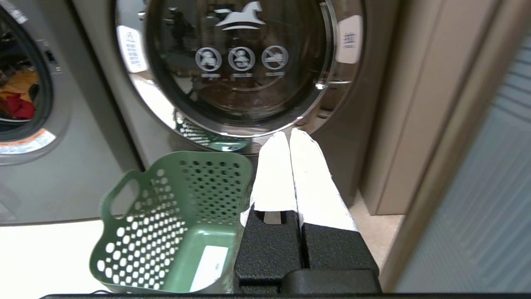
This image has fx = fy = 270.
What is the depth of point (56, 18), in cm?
58.5
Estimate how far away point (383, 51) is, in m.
0.613
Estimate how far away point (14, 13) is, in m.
0.606
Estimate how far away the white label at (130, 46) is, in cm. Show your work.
Actual size ~ 9.4 cm
Edges: (127, 27), (136, 72)
Size in pixels = sqrt((136 - 127)**2 + (72 - 27)**2) = 46 px
Distance = focal length * actual size / size in pixels = 270 * 9.4 / 46 = 55.2 cm
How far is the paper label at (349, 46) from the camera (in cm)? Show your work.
Actual size ~ 9.4 cm
Edges: (348, 63), (351, 16)
Size in pixels = sqrt((351 - 348)**2 + (63 - 16)**2) = 47 px
Distance = focal length * actual size / size in pixels = 270 * 9.4 / 47 = 54.0 cm
